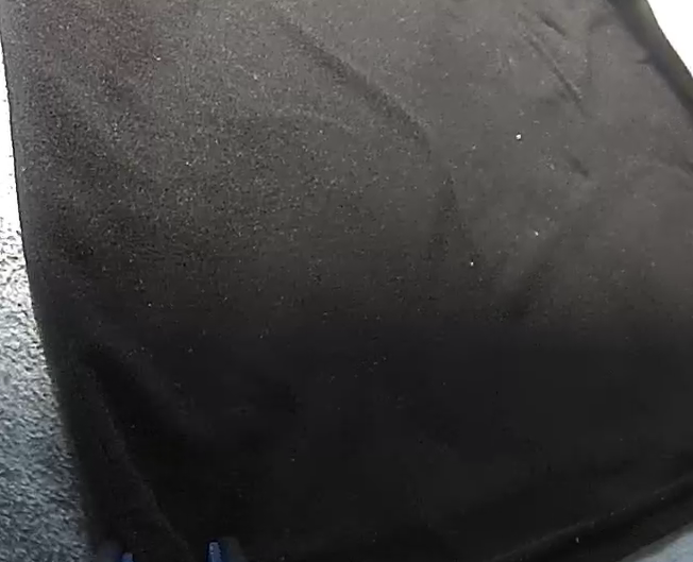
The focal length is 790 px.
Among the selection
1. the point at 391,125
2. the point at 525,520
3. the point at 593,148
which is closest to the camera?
the point at 525,520

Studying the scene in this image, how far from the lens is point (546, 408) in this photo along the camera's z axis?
236 mm

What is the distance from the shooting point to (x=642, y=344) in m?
0.288

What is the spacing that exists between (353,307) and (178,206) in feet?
0.170

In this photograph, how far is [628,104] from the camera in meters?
0.401

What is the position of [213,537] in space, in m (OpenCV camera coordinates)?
(-0.026, 0.052, 0.155)

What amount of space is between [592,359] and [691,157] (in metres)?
0.218

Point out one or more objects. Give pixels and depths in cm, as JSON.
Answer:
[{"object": "black T-shirt", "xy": [332, 180], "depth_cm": 22.2}]

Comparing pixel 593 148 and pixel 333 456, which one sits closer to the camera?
pixel 333 456

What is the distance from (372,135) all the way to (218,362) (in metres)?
0.100

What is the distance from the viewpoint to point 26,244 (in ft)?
0.533

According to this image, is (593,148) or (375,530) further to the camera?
(593,148)

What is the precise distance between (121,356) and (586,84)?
0.979ft

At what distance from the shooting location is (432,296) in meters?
0.225

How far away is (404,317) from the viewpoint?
215 mm

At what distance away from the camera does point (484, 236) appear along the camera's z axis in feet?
0.836

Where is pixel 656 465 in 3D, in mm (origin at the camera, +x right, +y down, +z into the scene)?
(111, 61, 260)

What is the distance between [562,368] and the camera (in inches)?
9.84
